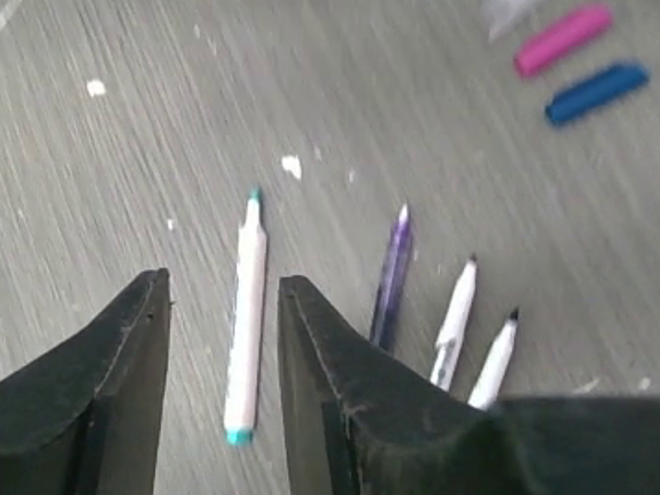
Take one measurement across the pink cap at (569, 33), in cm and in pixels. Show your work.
True size ≈ 4.5 cm
Opposite edges: (516, 66), (609, 9)
Size in pixels = √((609 − 516)² + (66 − 9)²) = 109 px
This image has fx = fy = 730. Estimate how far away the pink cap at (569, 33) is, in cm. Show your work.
Distance from the camera = focal length × true size ÷ size in pixels = 730 × 4.5 ÷ 109 = 30.1 cm
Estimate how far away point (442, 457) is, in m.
0.042
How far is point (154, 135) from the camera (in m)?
0.352
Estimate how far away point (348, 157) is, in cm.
33.1
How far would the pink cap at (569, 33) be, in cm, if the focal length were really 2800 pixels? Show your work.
Distance from the camera = focal length × true size ÷ size in pixels = 2800 × 4.5 ÷ 109 = 115.6 cm
